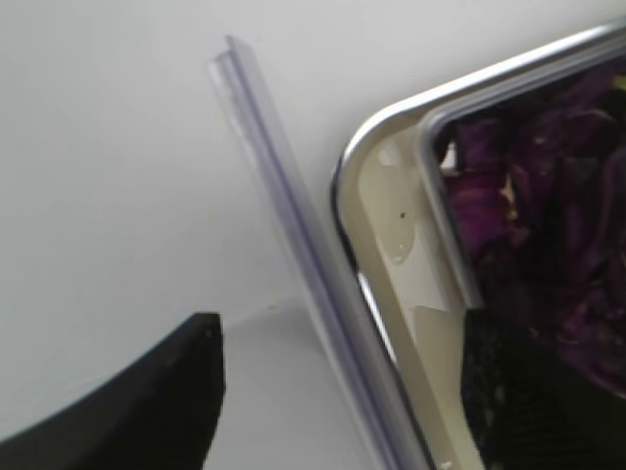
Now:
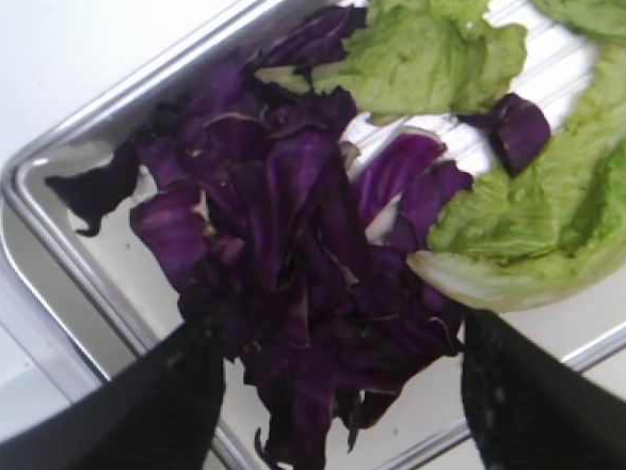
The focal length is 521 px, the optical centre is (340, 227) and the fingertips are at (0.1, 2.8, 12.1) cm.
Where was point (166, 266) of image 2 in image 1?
[465, 241]
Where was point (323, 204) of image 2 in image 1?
out of view
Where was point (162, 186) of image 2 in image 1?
[469, 165]
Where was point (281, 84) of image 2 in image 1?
out of view
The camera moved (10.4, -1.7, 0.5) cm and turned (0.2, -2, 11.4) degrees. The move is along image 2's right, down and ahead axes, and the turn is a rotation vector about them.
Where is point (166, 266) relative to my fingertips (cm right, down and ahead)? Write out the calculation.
In image 1: (465, 241)
Lens distortion: small
With the camera's turn undone = (465, 241) rotated by (-0.2, 2, -11.4) degrees = (485, 216)
Disparity in x = 485 - 166 = 319 px
Pixels from centre = 485 - 340 = 145 px
Depth = (focal length * move right - pixels from centre * move ahead) / disparity = (521 * 10.4 - 145 * 0.5) / 319 = (5418.4 - 72.5) / 319 = 5345.9 / 319 = 16.8 cm
Right of the camera = (x - centre x) * depth / focal length = (166 - 340) * 16.8 / 521 = -5.6 cm
Down from the camera = (y - centre y) * depth / focal length = (266 - 227) * 16.8 / 521 = 1.3 cm
From the fingertips = (right, down, depth) - fingertips = (-5.6, 1.3, 16.8) - (0.1, 2.8, 12.1) = (-5.7, -1.5, 4.7) cm
Would the fingertips close on that exact spot? no
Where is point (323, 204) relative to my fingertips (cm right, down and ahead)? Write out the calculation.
In image 1: out of view, so can't triangulate
Estimated depth: about 16.0 cm
Right of the camera = (x - centre x) * depth / focal length = (323 - 340) * 16.0 / 521 = -0.5 cm
Down from the camera = (y - centre y) * depth / focal length = (204 - 227) * 16.0 / 521 = -0.7 cm
From the fingertips = (right, down, depth) - fingertips = (-0.5, -0.7, 16.0) - (0.1, 2.8, 12.1) = (-0.6, -3.5, 3.9) cm
Would the fingertips close on that exact spot? no
